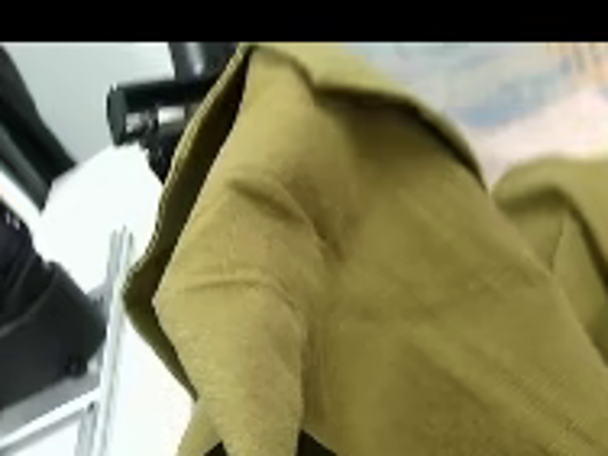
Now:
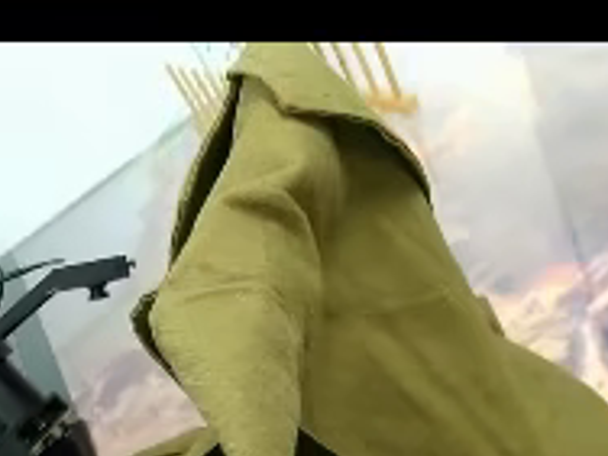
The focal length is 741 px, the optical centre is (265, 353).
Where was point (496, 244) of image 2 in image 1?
out of view
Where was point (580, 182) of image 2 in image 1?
out of view
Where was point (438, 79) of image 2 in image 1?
out of view
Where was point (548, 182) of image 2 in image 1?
out of view
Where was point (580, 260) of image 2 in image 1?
out of view
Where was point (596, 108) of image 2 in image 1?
out of view
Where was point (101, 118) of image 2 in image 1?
out of view
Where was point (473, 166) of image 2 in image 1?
out of view
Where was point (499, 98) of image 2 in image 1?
out of view
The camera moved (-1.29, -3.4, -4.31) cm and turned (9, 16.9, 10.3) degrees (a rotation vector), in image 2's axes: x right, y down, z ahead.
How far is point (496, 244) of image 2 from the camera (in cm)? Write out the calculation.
Same point in image 1: out of view, so can't triangulate
Estimated depth ~ 61.3 cm
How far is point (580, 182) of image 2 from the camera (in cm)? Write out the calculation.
Same point in image 1: out of view, so can't triangulate
Estimated depth ~ 61.7 cm
